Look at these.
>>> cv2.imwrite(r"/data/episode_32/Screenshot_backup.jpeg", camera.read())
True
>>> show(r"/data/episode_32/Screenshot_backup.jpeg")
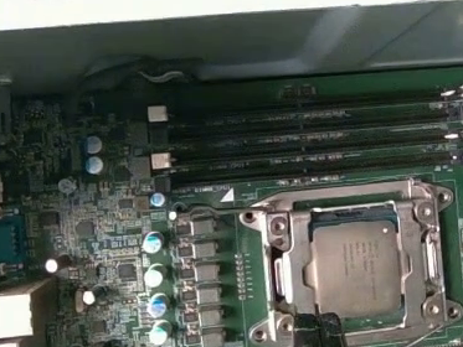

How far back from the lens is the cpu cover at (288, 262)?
22.5 cm
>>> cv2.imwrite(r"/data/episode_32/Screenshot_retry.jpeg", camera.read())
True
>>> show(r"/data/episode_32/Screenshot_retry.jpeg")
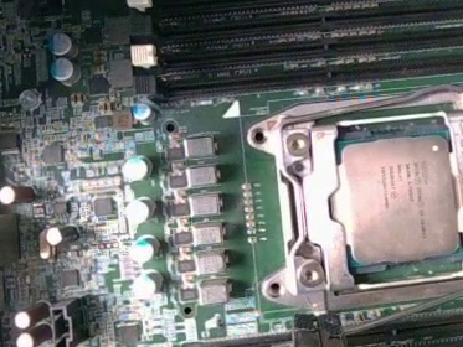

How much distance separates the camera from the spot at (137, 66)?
16.9 cm
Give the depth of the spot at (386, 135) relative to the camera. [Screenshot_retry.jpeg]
17.3 cm
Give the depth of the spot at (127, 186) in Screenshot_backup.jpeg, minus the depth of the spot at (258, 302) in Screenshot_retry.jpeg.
5.2 cm
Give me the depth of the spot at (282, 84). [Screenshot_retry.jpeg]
17.6 cm
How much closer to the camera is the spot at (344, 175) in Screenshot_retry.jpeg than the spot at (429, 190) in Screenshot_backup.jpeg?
5.3 cm
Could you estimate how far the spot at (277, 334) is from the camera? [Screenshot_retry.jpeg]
17.9 cm
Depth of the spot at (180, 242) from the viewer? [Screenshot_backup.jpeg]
23.3 cm
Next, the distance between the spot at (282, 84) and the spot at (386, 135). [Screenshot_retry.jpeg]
4.2 cm
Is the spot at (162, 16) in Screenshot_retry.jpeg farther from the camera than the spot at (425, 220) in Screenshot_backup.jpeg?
no
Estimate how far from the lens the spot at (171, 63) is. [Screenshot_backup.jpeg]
20.3 cm
